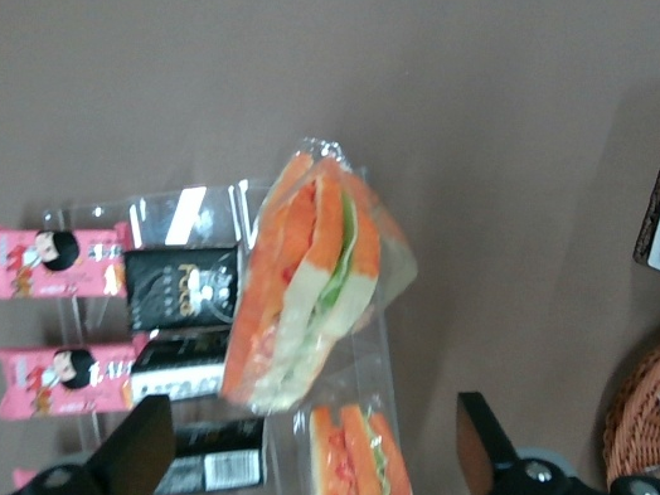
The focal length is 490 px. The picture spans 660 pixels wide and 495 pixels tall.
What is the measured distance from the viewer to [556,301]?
0.462 meters

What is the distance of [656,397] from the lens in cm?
41.4

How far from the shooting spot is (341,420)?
293mm

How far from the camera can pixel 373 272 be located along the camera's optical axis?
180 mm

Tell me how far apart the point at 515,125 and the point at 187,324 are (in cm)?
33.6

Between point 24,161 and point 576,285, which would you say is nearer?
point 24,161

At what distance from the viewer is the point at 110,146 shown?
41.5 cm

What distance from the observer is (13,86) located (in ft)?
1.325

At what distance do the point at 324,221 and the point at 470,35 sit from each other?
32.3 cm

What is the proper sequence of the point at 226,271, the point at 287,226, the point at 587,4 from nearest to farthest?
the point at 287,226
the point at 226,271
the point at 587,4

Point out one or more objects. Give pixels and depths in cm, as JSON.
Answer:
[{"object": "sandwich", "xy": [307, 282], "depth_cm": 18.9}]

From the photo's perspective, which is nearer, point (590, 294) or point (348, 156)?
point (348, 156)

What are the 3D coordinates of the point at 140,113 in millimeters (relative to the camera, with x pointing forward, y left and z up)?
(414, 161, 114)

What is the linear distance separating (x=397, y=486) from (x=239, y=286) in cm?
15.0

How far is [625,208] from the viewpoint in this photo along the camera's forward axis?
460mm

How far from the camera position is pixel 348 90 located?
427 millimetres

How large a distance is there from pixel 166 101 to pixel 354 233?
11.50 inches

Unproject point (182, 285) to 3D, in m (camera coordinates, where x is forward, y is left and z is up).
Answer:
(0.311, 0.093, -0.024)
